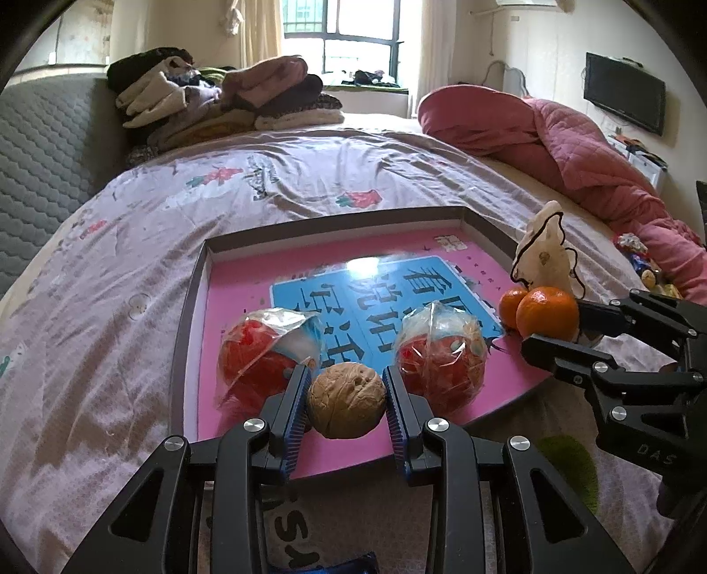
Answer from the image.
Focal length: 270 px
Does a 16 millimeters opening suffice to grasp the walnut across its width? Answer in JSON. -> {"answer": false}
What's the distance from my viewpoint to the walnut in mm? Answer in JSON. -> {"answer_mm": 95}
